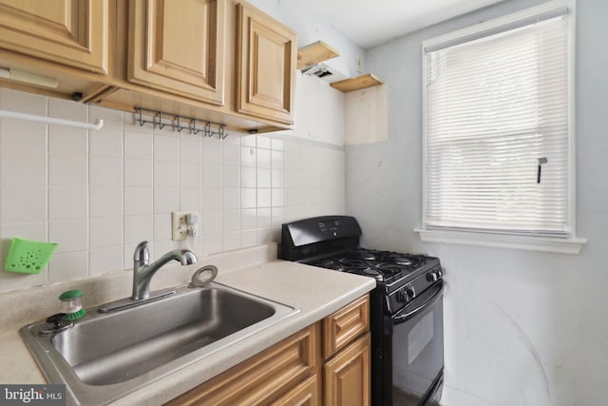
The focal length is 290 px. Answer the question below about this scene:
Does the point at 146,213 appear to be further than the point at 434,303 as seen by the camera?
No

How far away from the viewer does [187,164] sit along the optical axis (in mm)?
1322

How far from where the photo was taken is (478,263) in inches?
70.2

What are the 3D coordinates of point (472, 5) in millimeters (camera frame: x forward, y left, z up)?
(1738, -1007, 1179)

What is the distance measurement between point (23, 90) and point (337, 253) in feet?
5.62

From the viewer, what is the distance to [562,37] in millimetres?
1528

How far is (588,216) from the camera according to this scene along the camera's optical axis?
1471 millimetres

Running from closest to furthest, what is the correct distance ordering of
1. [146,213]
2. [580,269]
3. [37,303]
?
1. [37,303]
2. [146,213]
3. [580,269]

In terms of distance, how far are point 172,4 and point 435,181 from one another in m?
1.70

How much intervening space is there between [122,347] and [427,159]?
1907 millimetres

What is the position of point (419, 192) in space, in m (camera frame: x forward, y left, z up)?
(1.99, -0.79, 0.07)

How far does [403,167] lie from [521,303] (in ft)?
3.48

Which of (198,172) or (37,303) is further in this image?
(198,172)

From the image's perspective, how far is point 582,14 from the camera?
1.48 m

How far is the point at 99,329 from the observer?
95cm

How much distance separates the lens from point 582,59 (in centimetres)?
148

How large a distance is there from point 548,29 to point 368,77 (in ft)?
3.22

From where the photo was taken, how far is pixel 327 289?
123 centimetres

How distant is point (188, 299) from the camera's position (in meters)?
1.21

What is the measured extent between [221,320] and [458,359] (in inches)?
61.3

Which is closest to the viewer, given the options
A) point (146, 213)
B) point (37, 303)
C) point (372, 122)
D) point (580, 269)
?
point (37, 303)

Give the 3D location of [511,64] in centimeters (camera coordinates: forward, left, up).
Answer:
(167, -119, 79)

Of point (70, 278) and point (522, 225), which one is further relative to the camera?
point (522, 225)
